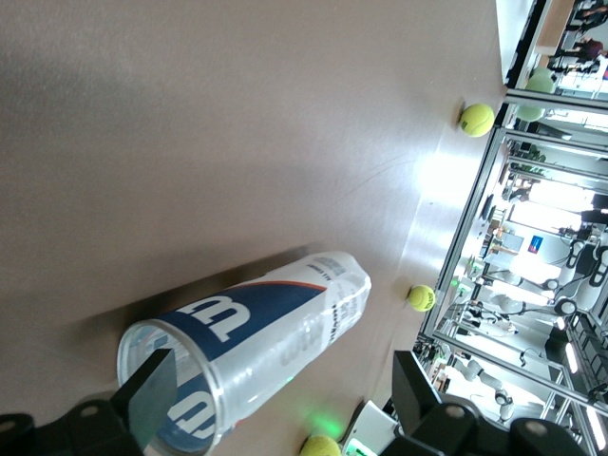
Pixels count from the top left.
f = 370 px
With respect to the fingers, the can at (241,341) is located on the left.
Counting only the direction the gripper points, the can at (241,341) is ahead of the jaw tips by 0.034 meters.
